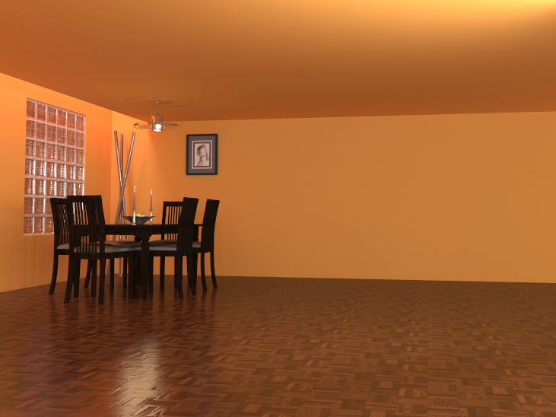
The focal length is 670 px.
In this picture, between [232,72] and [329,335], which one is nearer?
[329,335]

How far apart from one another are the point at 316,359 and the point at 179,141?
16.0ft

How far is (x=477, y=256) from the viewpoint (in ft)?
22.4

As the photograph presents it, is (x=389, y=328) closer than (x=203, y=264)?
Yes

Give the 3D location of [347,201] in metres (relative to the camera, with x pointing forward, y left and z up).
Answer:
(7.14, -0.74, 0.08)

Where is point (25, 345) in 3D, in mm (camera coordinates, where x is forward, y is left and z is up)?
(3428, 1260, -680)

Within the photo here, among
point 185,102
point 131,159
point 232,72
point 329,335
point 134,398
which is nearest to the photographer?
point 134,398

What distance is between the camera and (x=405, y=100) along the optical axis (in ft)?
20.0

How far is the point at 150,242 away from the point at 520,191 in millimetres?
3700

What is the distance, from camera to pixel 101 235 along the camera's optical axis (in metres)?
5.03

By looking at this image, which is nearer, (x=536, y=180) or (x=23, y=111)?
(x=23, y=111)

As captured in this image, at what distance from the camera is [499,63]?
462 cm

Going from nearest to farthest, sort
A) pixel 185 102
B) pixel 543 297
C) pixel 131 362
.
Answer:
pixel 131 362 < pixel 543 297 < pixel 185 102

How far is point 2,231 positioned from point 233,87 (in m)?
2.32

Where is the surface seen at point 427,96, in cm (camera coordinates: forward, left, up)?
(590, -132, 99)

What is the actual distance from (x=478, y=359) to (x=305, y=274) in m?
4.20

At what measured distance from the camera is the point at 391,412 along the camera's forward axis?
2.25m

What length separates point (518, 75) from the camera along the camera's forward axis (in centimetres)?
501

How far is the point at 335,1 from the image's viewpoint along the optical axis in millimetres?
3307

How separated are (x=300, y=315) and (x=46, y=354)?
5.76 ft

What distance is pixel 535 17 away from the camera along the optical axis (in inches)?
139

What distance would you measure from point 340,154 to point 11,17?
4132mm

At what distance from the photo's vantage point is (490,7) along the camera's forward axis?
133 inches
